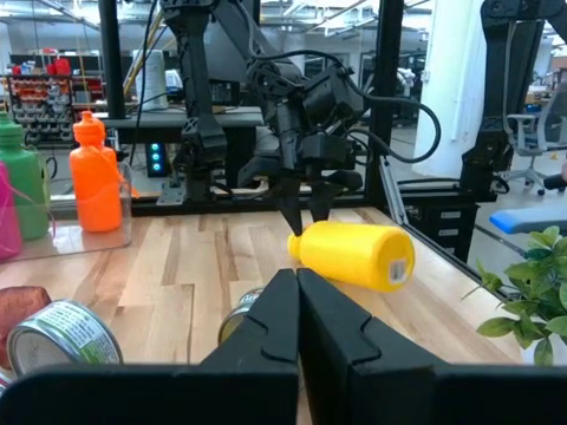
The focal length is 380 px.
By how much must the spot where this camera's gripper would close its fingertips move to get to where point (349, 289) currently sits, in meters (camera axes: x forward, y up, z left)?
(0.371, -0.076, -0.077)

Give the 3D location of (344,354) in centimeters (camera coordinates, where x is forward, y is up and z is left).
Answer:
(6.3, -2.3, -1.0)

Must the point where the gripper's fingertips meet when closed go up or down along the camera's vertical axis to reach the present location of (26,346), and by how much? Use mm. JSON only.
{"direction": "down", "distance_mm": 77}

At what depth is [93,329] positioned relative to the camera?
0.875 feet

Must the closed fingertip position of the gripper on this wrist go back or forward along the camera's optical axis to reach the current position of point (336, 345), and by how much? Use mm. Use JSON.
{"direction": "back", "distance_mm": 43}

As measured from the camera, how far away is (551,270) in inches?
11.20

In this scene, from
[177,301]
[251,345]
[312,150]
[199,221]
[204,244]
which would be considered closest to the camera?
[251,345]

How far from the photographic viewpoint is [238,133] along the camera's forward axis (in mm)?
1095

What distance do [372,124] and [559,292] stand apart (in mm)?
576

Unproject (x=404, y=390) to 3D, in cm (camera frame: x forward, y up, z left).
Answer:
(4.4, -2.0, -1.4)

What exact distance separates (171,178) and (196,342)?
0.52 meters

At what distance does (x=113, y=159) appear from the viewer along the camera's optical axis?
582mm

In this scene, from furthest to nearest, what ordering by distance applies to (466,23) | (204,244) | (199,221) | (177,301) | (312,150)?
(466,23) → (199,221) → (204,244) → (312,150) → (177,301)

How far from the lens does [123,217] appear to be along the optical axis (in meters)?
0.60

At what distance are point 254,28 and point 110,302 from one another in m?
0.46

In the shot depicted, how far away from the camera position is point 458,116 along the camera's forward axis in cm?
334.8

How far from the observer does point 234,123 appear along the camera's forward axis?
1.08 metres

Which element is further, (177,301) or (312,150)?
(312,150)

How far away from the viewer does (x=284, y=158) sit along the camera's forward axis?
538 mm

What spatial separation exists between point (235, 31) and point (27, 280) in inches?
18.59

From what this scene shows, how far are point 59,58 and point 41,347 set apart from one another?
13.757 feet

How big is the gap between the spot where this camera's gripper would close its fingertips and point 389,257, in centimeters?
34.2

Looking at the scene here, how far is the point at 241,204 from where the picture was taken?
76.3 centimetres

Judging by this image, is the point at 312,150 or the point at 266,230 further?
the point at 266,230

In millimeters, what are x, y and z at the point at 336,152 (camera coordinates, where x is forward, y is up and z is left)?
(511, 78, -68)

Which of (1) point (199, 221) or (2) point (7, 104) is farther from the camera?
(2) point (7, 104)

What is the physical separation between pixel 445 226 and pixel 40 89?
13.279 feet
